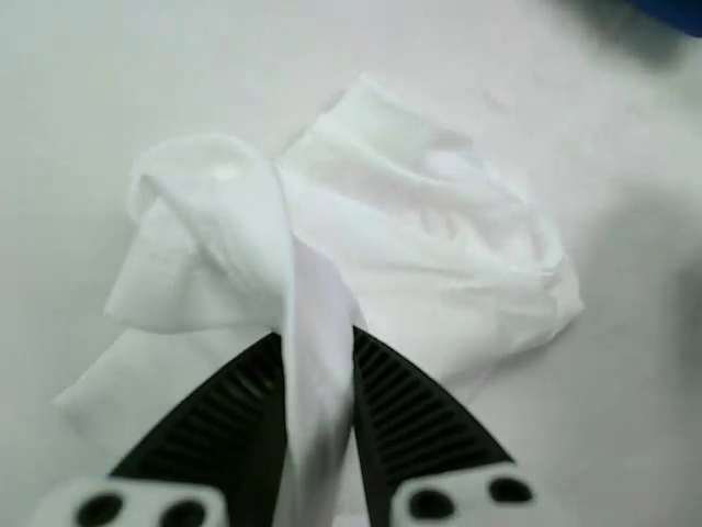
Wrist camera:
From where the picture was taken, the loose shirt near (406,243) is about 156 mm away.
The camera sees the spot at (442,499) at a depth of 75 mm.
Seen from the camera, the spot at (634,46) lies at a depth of 154 mm.
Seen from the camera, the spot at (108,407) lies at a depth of 200 mm.
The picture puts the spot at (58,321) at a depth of 195 mm.
